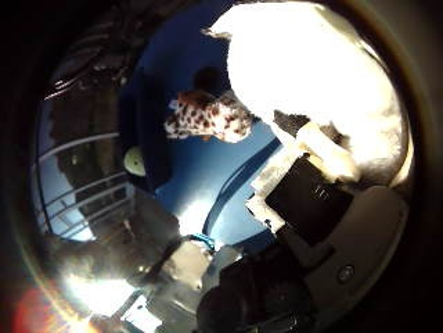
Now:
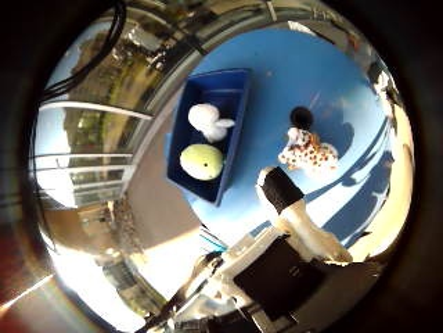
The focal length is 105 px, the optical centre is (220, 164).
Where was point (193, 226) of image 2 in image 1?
hidden
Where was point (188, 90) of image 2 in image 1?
[122, 105]
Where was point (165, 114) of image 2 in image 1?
hidden
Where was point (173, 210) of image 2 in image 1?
hidden
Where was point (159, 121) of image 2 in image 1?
hidden
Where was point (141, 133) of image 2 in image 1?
hidden
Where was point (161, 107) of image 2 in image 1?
hidden
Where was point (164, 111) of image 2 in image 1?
hidden
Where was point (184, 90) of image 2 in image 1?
[118, 107]
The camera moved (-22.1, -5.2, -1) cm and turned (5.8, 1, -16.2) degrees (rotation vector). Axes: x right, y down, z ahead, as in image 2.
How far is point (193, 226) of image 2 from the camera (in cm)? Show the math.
Same point in image 1: hidden, so can't triangulate
Depth ≈ 143.7 cm
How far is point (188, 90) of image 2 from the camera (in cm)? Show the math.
Same point in image 1: (122, 105)
Lens distortion: too large to triangulate
Depth ≈ 32.8 cm
